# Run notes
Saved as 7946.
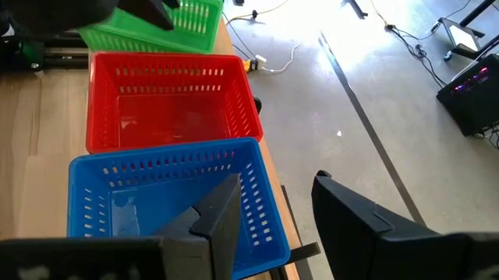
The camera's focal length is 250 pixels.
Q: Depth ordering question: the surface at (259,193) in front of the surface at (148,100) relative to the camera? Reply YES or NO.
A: YES
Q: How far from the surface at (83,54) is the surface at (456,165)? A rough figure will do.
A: about 2499 millimeters
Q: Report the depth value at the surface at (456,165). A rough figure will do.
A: about 2009 millimeters
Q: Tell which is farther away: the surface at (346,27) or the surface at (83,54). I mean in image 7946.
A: the surface at (346,27)
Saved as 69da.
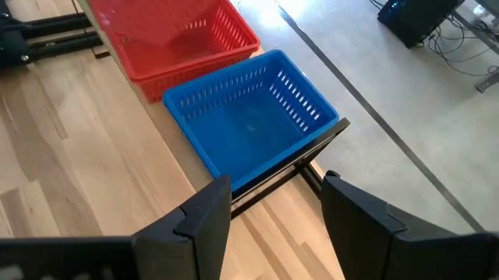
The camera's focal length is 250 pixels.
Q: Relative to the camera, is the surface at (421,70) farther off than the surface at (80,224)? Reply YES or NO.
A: YES
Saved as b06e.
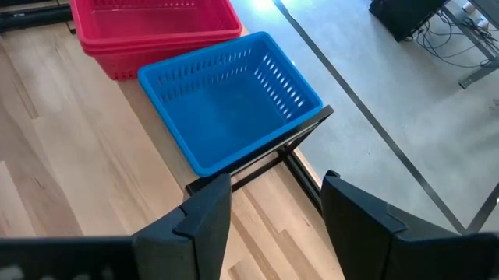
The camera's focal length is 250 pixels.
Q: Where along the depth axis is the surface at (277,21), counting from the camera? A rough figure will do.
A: about 1950 millimeters
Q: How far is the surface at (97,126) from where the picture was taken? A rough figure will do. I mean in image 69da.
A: about 423 millimeters
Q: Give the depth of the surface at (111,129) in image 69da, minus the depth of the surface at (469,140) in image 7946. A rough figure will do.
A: -1795 millimeters
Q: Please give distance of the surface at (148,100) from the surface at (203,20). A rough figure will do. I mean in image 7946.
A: about 185 millimeters
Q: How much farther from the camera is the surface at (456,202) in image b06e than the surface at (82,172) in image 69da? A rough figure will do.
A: 1361 millimeters
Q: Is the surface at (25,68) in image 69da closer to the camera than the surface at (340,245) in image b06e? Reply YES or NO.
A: NO
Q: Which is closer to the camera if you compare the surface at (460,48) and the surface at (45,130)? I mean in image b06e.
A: the surface at (45,130)
